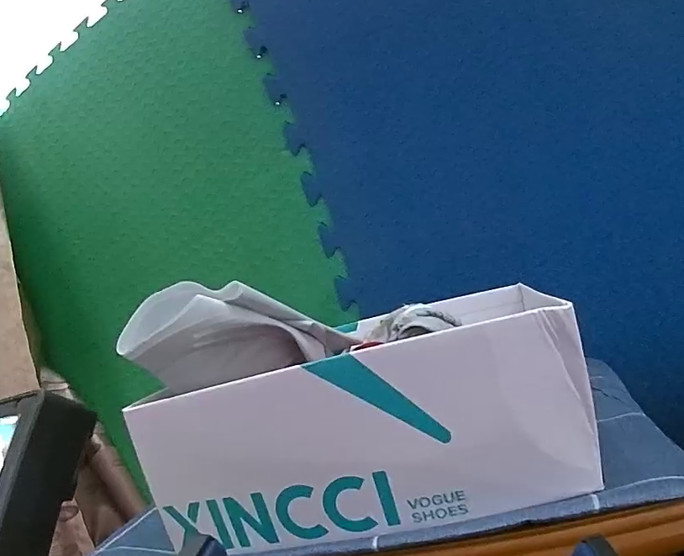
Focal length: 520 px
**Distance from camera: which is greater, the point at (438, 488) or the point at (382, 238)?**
The point at (382, 238)

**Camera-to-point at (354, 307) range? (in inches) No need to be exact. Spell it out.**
Twenty-eight inches

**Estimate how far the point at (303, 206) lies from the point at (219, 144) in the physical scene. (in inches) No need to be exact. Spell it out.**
Six inches

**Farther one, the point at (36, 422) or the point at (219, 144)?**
The point at (219, 144)

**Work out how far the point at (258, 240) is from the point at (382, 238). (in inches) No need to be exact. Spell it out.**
Seven inches

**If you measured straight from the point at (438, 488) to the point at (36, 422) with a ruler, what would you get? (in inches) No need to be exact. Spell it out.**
Nine inches

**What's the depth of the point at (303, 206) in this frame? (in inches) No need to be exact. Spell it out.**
Twenty-eight inches

